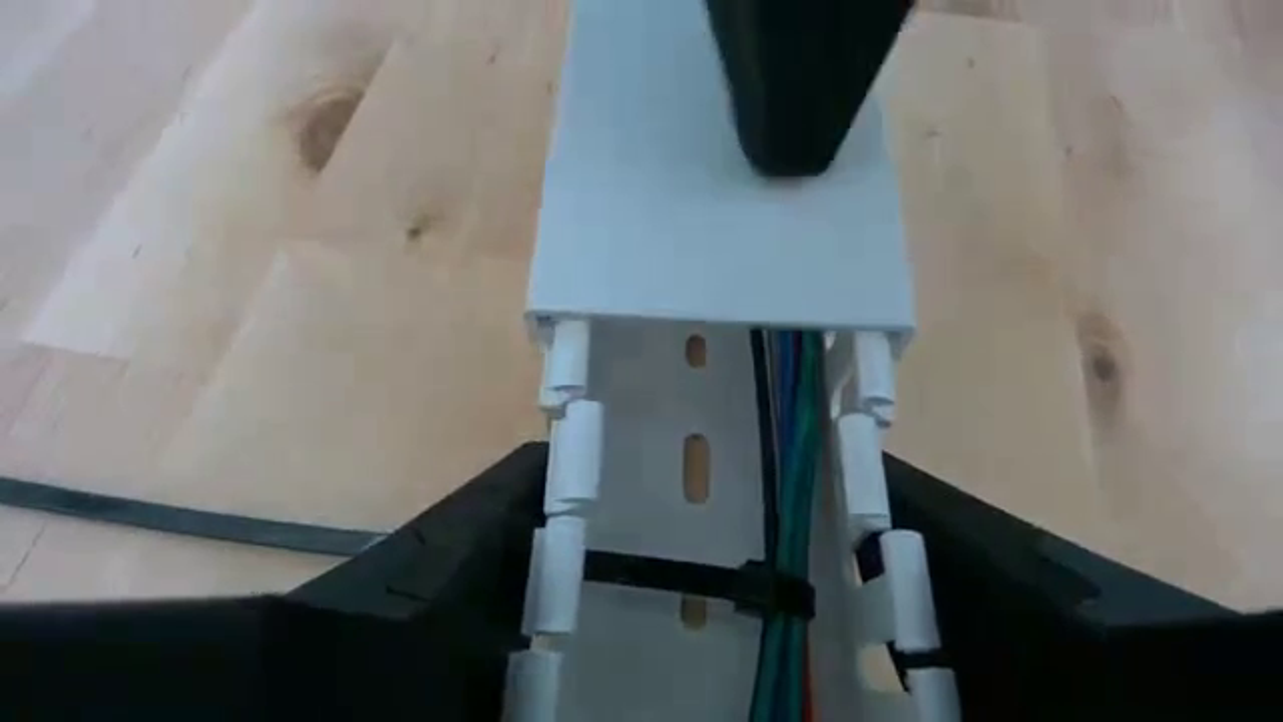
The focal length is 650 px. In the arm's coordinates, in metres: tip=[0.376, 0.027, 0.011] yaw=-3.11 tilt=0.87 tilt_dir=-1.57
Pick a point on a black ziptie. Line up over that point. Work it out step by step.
Black ziptie: at (682, 588)
Spot straight below the gripper: (696, 513)
Offset right in the picture: about -0.002 m
Offset up in the picture: about -0.014 m
Picture right, in the arm's axes = (cos(yaw), sin(yaw)) = (cos(-3.11), sin(-3.11)) = (-1.000, -0.032)
Picture up, in the arm's axes = (-sin(yaw), cos(yaw)) = (0.032, -1.000)
Move = offset right * picture right + offset up * picture up = -0.002 * (-1.000, -0.032) + (-0.014) * (0.032, -1.000) = (0.002, 0.014) m
New position = tip + move = (0.376, 0.027) + (0.002, 0.014) = (0.378, 0.041) m
Distance to move = sqrt(0.002^2 + 0.014^2) = 0.014 m
Lined up already (within 0.02 m)? 0.014 < 0.02, so yes
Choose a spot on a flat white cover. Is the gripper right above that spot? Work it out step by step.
Flat white cover: at (722, 201)
Spot straight below the gripper: (696, 513)
Offset right in the picture: about 0.001 m
Offset up in the picture: about 0.034 m
Picture right, in the arm's axes = (cos(yaw), sin(yaw)) = (cos(-3.11), sin(-3.11)) = (-1.000, -0.032)
Picture up, in the arm's axes = (-sin(yaw), cos(yaw)) = (0.032, -1.000)
Move = offset right * picture right + offset up * picture up = 0.001 * (-1.000, -0.032) + 0.034 * (0.032, -1.000) = (0.000, -0.034) m
New position = tip + move = (0.376, 0.027) + (0.000, -0.034) = (0.376, -0.007) m
Distance to move = sqrt(0.000^2 + (-0.034)^2) = 0.034 m
Lined up (within 0.02 m)? 0.034 >= 0.02, so no
